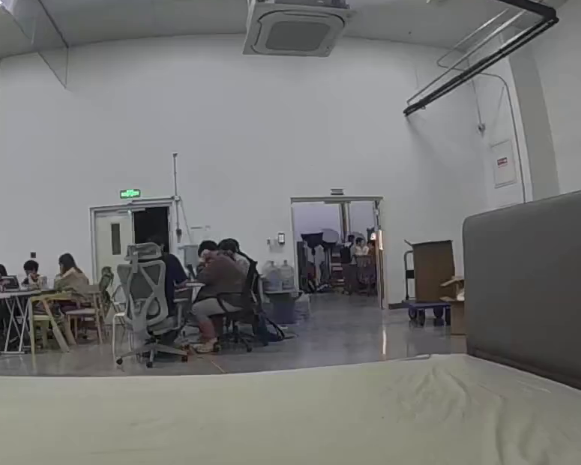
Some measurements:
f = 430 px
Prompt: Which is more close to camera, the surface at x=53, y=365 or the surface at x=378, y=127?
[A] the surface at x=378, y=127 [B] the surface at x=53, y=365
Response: B

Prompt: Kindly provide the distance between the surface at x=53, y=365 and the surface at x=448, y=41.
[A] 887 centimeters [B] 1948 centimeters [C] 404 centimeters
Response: A

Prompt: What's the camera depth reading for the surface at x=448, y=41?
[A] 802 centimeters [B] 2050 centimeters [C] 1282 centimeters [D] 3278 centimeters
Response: A

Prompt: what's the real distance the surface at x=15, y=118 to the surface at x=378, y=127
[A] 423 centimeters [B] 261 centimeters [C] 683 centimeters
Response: C

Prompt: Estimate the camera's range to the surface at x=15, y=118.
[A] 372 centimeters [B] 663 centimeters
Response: B

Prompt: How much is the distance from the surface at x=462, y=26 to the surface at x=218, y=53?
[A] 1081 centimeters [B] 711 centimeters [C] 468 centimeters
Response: C

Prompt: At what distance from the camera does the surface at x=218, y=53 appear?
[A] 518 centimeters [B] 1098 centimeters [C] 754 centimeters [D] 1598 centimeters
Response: C

